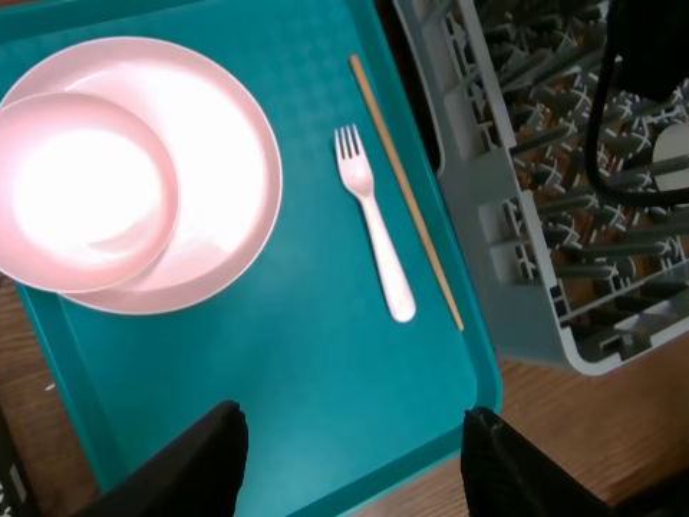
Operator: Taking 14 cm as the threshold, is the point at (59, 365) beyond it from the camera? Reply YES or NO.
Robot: YES.
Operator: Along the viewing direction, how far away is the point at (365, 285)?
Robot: The camera is separated from the point at (365, 285) by 37.2 cm.
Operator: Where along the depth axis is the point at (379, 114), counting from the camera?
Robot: In this image, the depth of the point at (379, 114) is roughly 37.4 cm.
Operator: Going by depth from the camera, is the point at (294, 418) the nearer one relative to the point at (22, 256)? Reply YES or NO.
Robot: NO.
